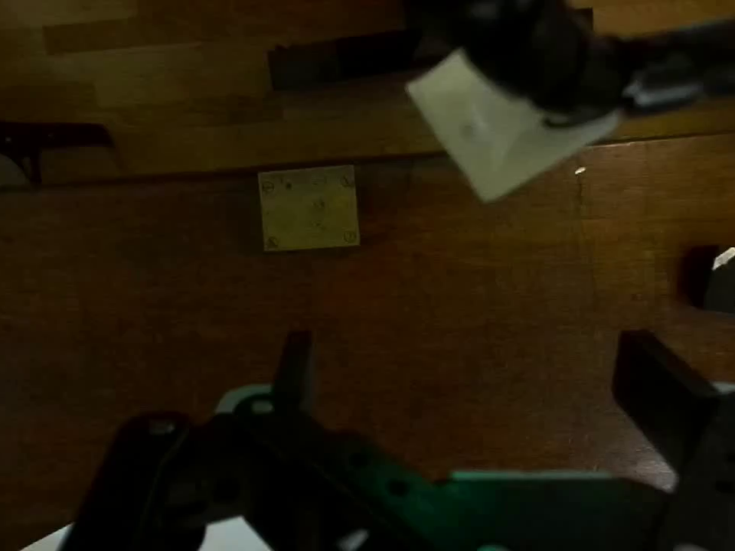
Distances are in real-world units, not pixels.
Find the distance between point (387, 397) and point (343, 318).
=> Approximately 8 centimetres
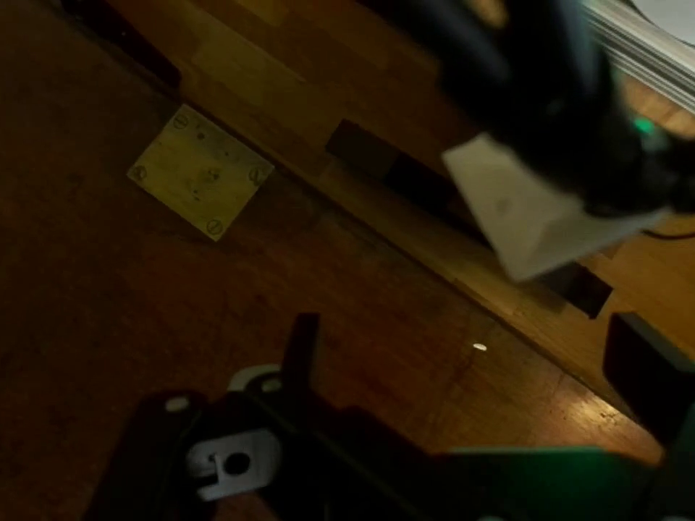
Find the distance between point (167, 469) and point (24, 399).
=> Approximately 33 centimetres
